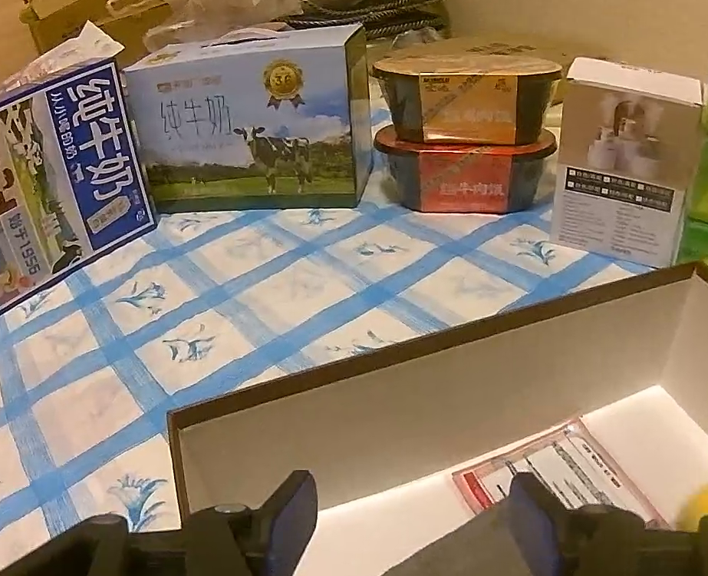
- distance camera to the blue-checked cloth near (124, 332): 20.2 in
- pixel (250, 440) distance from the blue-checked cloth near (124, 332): 11.3 in
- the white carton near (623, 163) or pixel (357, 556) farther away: the white carton near (623, 163)
